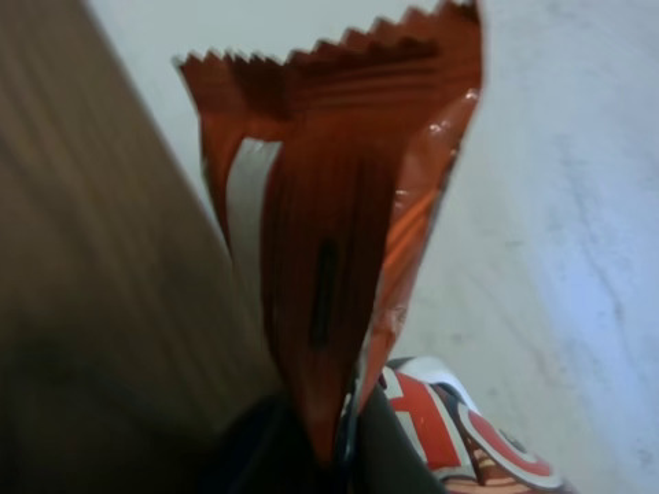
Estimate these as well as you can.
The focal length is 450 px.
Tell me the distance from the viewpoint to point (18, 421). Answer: 11 centimetres
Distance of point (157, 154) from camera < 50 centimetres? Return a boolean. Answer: true
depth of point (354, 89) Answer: 7 centimetres
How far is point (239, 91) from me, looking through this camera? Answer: 8 centimetres
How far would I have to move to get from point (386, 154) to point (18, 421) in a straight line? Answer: 12 centimetres
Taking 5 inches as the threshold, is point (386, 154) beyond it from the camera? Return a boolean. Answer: false
